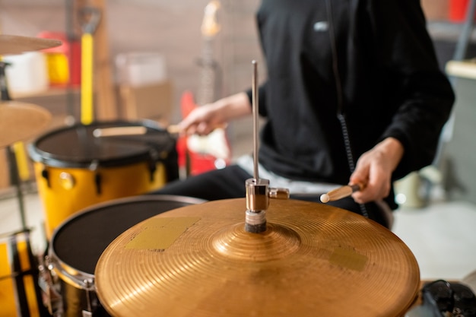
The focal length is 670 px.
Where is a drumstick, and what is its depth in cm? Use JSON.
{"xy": [130, 131], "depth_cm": 193.7}
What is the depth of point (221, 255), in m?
1.152
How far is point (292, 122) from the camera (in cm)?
166.0
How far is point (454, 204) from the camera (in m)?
2.730
